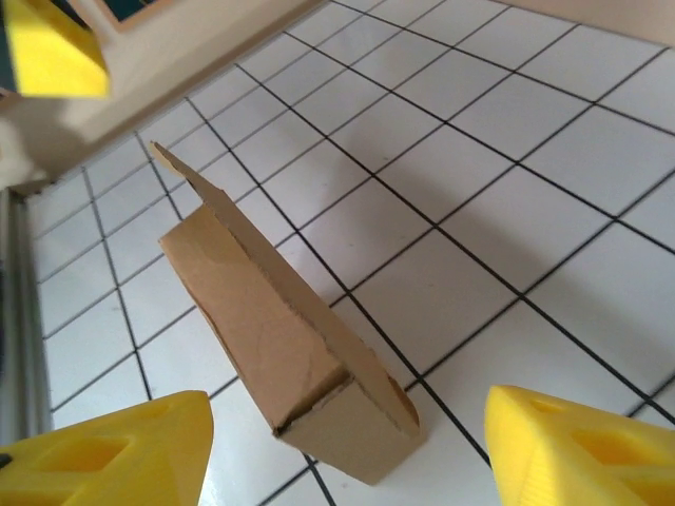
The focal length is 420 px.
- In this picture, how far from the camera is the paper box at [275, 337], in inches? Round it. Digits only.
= 7
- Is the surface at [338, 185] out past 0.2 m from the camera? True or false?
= True.
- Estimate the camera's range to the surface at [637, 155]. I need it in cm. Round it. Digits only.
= 35
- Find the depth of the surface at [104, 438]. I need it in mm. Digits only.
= 71
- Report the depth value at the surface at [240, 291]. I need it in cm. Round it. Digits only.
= 20
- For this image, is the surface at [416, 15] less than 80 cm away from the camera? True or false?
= True.
